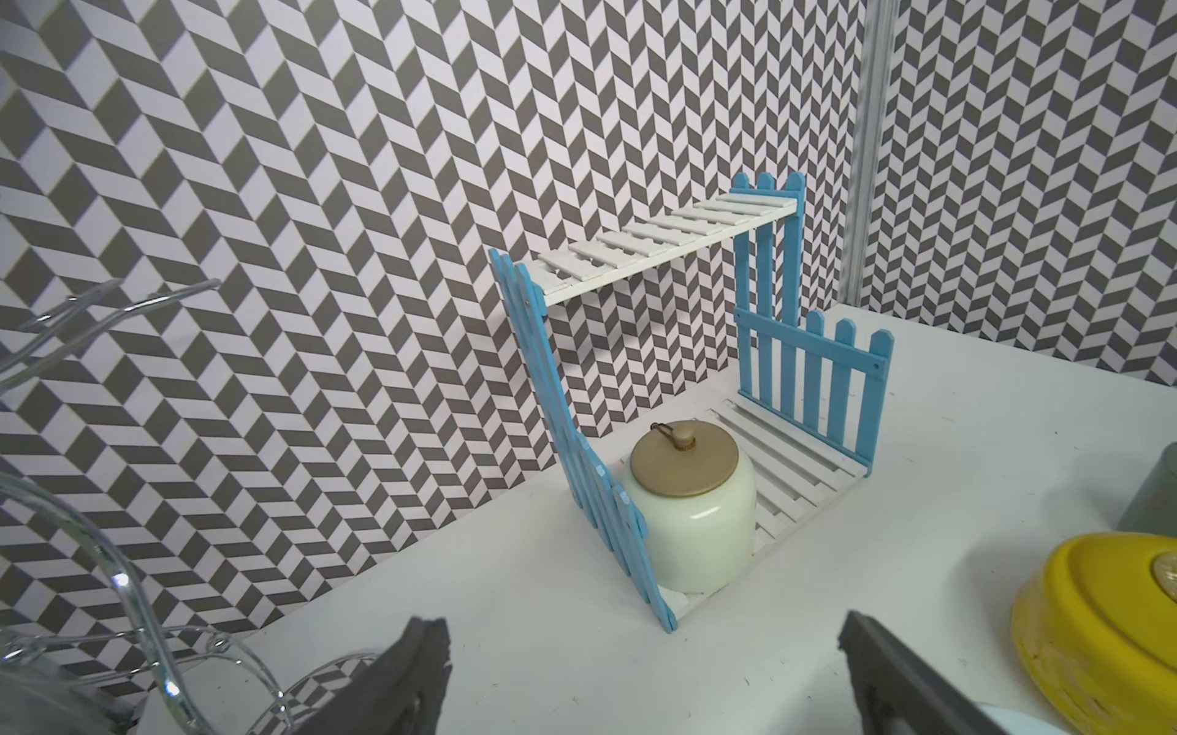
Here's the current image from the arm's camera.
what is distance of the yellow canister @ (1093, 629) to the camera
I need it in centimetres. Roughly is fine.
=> Roughly 25 centimetres
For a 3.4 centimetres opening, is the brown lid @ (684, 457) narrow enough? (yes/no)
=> No
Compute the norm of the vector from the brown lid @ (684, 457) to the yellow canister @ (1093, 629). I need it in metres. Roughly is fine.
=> Roughly 0.28 metres
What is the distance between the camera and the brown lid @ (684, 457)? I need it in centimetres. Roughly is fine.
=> Roughly 37 centimetres
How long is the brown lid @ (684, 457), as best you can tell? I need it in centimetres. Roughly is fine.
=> Roughly 10 centimetres
